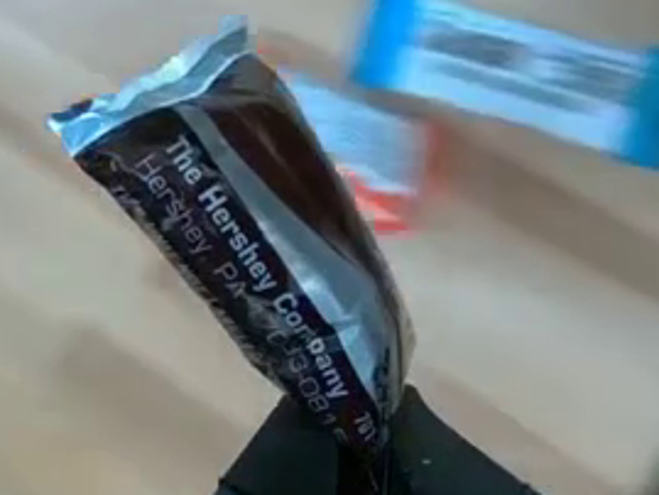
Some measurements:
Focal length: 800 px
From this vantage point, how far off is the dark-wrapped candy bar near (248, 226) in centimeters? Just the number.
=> 8.3
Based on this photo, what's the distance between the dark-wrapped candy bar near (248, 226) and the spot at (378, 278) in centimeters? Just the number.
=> 2.0
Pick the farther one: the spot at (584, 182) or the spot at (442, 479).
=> spot at (584, 182)
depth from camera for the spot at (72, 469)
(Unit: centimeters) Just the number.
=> 31.2
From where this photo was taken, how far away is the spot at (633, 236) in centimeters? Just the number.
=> 24.0
